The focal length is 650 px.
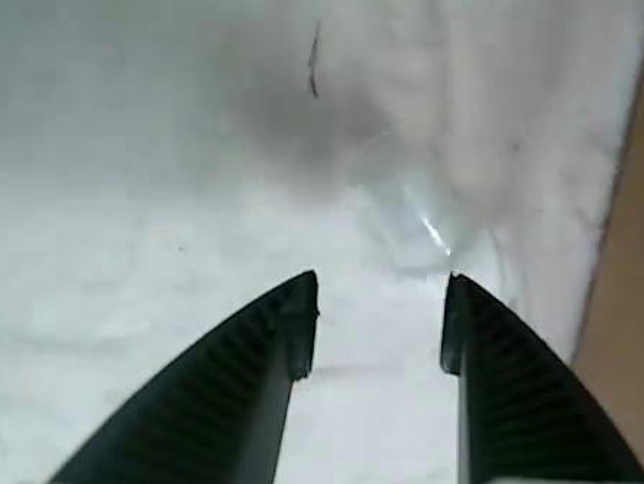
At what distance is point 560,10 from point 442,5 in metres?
0.03

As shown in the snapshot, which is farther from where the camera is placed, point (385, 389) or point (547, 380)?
point (385, 389)

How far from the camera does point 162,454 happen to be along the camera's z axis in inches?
3.63

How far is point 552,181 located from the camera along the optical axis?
17.3 centimetres

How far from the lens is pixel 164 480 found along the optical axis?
0.288 feet

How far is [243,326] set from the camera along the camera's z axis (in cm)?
12.0

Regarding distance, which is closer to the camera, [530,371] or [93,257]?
[530,371]

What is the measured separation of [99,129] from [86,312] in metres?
0.04

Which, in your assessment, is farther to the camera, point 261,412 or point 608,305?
point 608,305

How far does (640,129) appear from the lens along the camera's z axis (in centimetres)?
17.1

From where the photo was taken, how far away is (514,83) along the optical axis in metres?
0.16

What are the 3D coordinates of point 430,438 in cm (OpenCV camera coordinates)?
(3.2, 5.8, 19.1)

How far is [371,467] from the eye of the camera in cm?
18.9

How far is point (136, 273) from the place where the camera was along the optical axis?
0.15 metres

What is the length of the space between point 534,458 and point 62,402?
4.42 inches

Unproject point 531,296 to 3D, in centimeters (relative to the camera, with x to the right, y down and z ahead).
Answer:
(6.0, 1.6, 18.3)

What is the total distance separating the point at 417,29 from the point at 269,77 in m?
0.04

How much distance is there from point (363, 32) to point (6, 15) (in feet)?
0.23

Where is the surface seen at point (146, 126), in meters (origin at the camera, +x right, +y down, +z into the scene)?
(-0.037, -0.024, 0.141)

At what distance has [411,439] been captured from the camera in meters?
0.19
